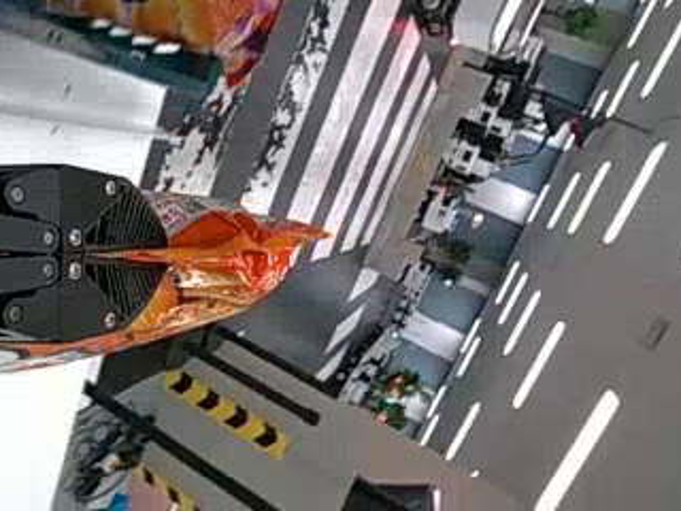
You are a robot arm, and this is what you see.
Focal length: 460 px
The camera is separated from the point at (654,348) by 353 centimeters.
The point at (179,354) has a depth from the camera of 254 centimeters.
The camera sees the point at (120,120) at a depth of 52 centimeters.
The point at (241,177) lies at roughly 239 centimeters from the camera.
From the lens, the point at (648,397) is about 328 centimeters away.
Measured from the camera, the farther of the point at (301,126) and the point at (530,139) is the point at (530,139).
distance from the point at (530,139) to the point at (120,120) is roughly 1357 centimeters
